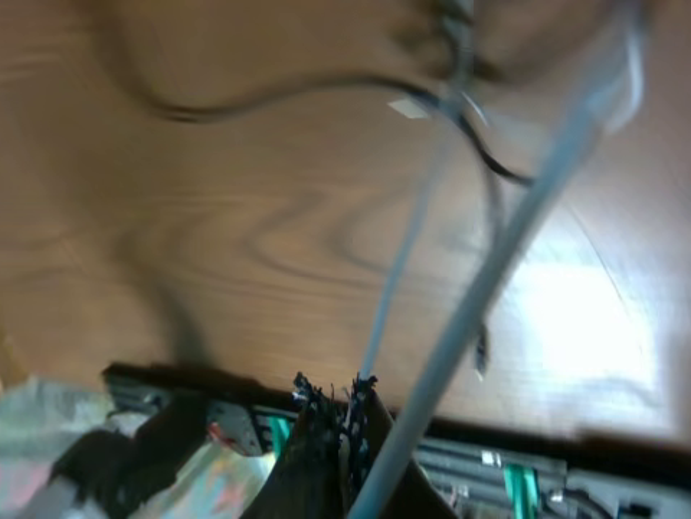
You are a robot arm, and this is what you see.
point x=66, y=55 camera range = 44.2 centimeters
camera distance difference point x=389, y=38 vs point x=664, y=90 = 5.5 centimeters
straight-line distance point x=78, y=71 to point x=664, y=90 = 47.8 centimeters
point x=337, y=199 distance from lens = 35.5 centimeters
